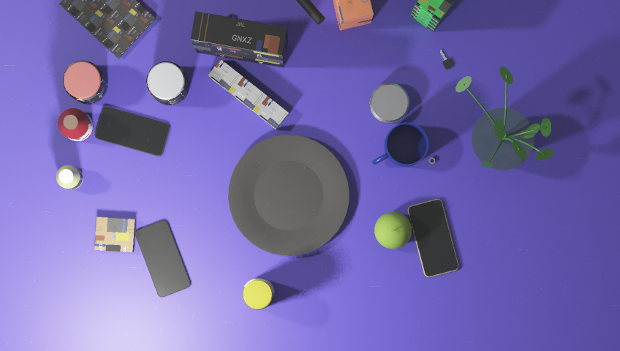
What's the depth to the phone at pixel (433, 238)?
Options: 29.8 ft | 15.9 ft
15.9 ft
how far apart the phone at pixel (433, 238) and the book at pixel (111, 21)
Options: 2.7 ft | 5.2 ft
2.7 ft
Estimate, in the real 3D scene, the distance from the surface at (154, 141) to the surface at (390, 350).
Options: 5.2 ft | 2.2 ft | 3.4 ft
2.2 ft
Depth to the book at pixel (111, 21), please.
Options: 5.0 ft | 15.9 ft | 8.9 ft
15.9 ft
